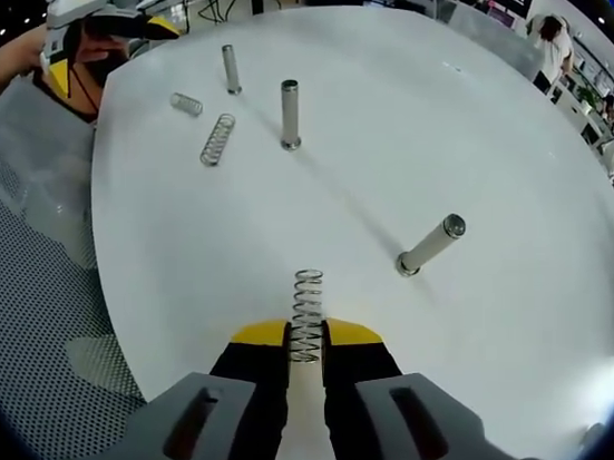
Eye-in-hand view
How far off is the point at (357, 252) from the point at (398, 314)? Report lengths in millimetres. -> Around 48 millimetres.
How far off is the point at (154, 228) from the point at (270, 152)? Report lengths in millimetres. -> Around 110 millimetres.
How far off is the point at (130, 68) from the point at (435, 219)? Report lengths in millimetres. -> Around 592 millimetres.
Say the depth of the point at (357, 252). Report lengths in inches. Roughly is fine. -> Close to 6 inches.
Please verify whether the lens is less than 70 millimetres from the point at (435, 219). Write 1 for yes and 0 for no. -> 0
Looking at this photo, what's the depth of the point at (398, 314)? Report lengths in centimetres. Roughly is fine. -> Its depth is about 13 centimetres.
